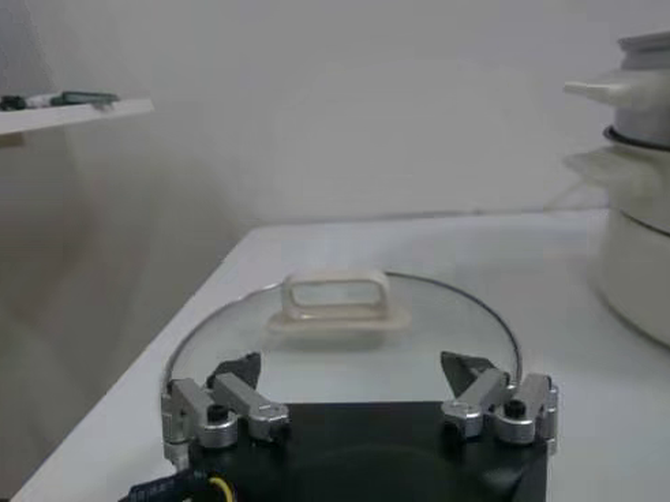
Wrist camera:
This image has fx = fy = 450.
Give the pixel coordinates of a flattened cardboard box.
no flattened cardboard box visible
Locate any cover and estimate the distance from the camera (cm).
column 339, row 319, 36.2 cm
